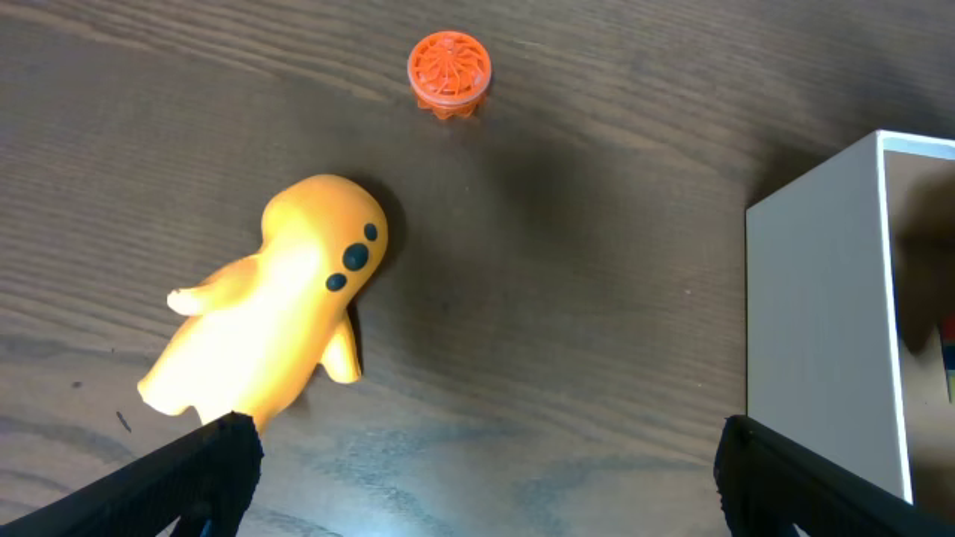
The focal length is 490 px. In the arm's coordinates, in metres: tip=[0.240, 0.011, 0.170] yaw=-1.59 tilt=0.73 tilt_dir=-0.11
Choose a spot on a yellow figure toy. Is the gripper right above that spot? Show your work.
Yellow figure toy: pixel (266, 328)
Where the gripper would land: (452, 418)
Gap right in the picture ≈ -0.086 m
Gap up in the picture ≈ 0.039 m
Picture right, in the arm's axes = (cos(yaw), sin(yaw)) = (cos(-1.59), sin(-1.59)) = (-0.019, -1.000)
Picture up, in the arm's axes = (-sin(yaw), cos(yaw)) = (1.000, -0.019)
Move = gap right × picture right + gap up × picture up = -0.086 × (-0.019, -1.000) + 0.039 × (1.000, -0.019) = (0.041, 0.085) m
Target = tip + move = (0.240, 0.011) + (0.041, 0.085) = (0.281, 0.096) m
Distance to move = √(0.041² + 0.085²) = 0.094 m
Lined up (within 0.02 m)? 0.094 ≥ 0.02, so no
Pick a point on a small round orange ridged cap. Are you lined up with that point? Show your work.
Small round orange ridged cap: pixel (449, 60)
Where the gripper would land: (452, 418)
Gap right in the picture ≈ -0.007 m
Gap up in the picture ≈ 0.212 m
Picture right, in the arm's axes = (cos(yaw), sin(yaw)) = (cos(-1.59), sin(-1.59)) = (-0.019, -1.000)
Picture up, in the arm's axes = (-sin(yaw), cos(yaw)) = (1.000, -0.019)
Move = gap right × picture right + gap up × picture up = -0.007 × (-0.019, -1.000) + 0.212 × (1.000, -0.019) = (0.212, 0.003) m
Target = tip + move = (0.240, 0.011) + (0.212, 0.003) = (0.452, 0.014) m
Distance to move = √(0.212² + 0.003²) = 0.212 m
Lined up (within 0.02 m)? 0.212 ≥ 0.02, so no
